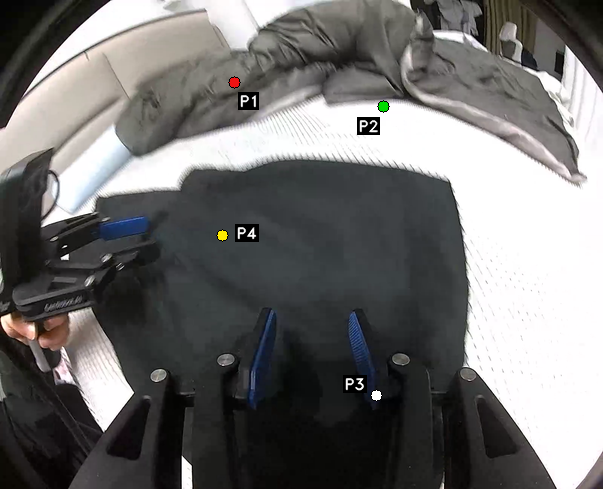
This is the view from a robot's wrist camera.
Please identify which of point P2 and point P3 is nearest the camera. Point P3.
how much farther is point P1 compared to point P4 0.248 meters.
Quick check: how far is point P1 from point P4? 0.504 meters.
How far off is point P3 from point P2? 0.486 meters.
